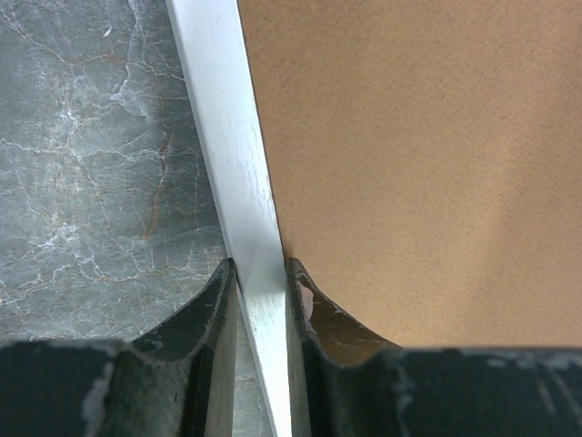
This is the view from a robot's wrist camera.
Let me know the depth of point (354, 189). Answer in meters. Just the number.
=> 0.154
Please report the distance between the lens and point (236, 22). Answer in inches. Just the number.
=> 4.9
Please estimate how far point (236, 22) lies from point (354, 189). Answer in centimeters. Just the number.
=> 7.3
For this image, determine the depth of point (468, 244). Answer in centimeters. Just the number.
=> 18.1
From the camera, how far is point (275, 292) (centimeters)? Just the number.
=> 15.9
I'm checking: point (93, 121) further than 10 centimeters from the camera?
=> yes
